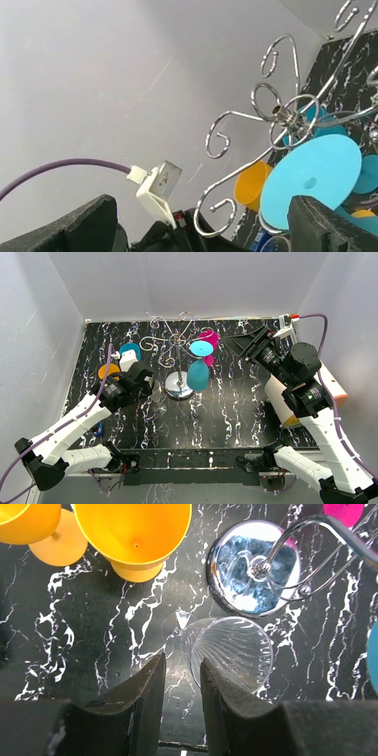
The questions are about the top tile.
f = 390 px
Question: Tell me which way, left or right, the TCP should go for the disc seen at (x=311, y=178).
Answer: The disc seen at (x=311, y=178)? right.

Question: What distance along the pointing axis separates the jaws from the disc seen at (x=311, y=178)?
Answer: Roughly 67 mm.

